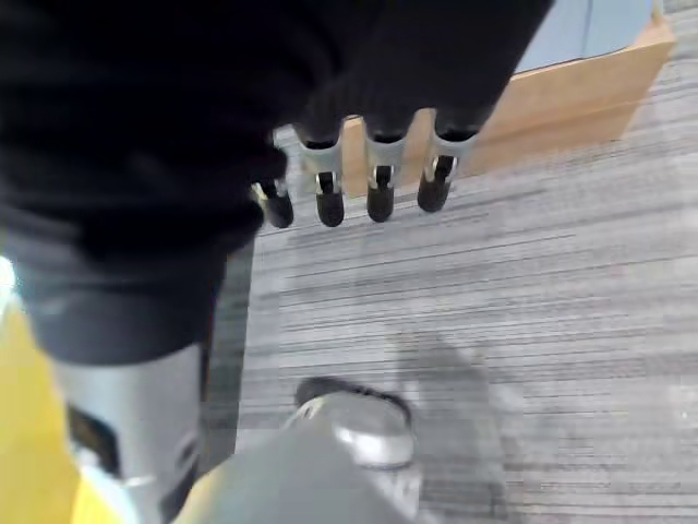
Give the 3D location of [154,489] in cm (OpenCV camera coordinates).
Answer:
(-3.8, 4.5, 7.5)

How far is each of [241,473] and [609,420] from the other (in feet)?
1.859

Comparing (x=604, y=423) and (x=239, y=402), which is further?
(x=239, y=402)

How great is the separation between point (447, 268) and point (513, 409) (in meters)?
0.239

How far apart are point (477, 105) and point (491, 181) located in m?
0.578

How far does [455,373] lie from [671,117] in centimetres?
50.6

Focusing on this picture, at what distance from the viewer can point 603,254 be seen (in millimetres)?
534

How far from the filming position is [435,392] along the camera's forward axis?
1.807ft

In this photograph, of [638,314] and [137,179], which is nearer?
[137,179]

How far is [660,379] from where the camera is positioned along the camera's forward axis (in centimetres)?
47.7

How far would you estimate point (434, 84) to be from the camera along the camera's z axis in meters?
0.092

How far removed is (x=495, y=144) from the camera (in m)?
0.594

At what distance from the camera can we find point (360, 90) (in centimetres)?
9.1

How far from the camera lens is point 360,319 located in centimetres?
62.3

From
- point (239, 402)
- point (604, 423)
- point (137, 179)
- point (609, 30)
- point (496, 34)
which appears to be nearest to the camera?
point (137, 179)

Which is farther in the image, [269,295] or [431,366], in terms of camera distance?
[269,295]

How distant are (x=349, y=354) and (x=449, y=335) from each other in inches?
6.79

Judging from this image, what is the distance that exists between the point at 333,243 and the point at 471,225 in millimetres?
255

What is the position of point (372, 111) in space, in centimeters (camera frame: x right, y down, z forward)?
(1.2, -5.0, 10.4)

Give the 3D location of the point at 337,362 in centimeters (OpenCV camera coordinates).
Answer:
(1.2, 14.6, 61.4)

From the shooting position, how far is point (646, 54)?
0.428 meters

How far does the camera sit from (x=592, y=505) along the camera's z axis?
1.515 feet

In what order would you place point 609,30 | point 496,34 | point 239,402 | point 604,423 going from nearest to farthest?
1. point 496,34
2. point 609,30
3. point 604,423
4. point 239,402
